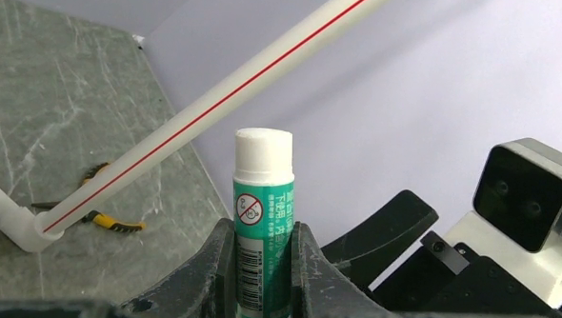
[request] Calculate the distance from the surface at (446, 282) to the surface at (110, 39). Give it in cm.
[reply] Just about 80.3 centimeters.
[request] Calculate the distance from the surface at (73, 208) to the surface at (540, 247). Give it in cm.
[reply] Just about 39.8 centimeters.
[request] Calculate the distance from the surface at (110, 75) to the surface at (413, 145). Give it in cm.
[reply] Just about 57.2 centimeters.
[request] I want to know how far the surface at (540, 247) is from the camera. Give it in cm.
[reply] 18.6 centimeters, roughly.
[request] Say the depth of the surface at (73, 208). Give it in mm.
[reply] Around 411 millimeters.
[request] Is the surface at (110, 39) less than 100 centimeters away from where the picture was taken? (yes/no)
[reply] Yes
